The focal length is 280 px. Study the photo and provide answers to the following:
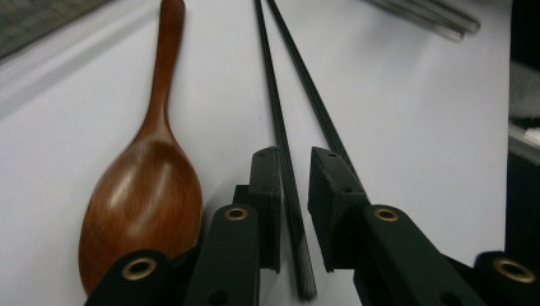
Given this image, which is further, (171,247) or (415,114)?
(415,114)

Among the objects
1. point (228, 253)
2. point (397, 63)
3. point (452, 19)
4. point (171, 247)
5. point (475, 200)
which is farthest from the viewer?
point (452, 19)

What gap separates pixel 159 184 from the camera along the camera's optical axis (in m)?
0.105

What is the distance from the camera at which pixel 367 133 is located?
6.03 inches

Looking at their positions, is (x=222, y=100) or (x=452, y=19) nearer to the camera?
(x=222, y=100)

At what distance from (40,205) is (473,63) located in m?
0.272

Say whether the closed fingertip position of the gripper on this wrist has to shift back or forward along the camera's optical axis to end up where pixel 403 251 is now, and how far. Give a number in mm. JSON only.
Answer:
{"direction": "back", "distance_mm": 59}

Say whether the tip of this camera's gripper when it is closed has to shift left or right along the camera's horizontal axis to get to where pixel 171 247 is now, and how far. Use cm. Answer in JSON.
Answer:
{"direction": "left", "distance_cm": 4.2}

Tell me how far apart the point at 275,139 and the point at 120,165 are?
0.072 metres

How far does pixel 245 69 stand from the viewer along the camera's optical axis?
16.7cm

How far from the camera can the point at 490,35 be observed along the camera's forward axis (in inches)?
8.76

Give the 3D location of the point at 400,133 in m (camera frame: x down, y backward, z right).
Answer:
(-0.011, -0.156, 0.074)

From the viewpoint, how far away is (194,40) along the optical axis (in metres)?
0.175

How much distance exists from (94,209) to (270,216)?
0.068 m

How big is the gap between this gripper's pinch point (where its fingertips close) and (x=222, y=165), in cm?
3.7

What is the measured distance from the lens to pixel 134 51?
16.3 cm

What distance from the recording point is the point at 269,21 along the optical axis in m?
0.195

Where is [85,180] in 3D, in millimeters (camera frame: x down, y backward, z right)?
(12, -119, -80)

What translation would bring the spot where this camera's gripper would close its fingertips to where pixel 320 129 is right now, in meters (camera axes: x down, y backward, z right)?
(-0.020, -0.037, 0.018)

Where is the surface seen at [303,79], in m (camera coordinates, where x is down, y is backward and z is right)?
(-0.045, -0.168, 0.020)

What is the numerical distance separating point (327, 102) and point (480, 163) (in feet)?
0.298

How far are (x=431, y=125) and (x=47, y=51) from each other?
0.224 m

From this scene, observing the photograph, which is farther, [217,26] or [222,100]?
[217,26]

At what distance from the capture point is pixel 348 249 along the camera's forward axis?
0.071 meters

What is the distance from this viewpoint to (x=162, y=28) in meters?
0.167

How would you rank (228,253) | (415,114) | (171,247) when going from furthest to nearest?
(415,114) > (171,247) > (228,253)

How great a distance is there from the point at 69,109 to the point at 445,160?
198 millimetres
